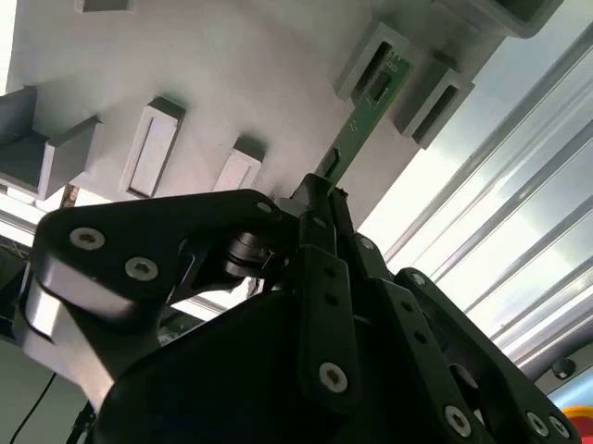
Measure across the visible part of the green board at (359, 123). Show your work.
Physical size ≈ 5.8 cm
Opposite edges: (325, 177), (401, 58)
Apparent size = √((401 − 325)² + (177 − 58)²) = 141 px
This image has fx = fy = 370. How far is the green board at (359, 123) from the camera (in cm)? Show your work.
Distance = focal length × physical size ÷ apparent size = 370 × 5.8 ÷ 141 = 15.2 cm
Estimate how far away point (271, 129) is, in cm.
19.6
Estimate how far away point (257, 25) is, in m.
0.17
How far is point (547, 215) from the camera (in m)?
0.23
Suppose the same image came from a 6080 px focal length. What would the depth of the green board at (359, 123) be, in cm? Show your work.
Distance = focal length × physical size ÷ apparent size = 6080 × 5.8 ÷ 141 = 250.1 cm
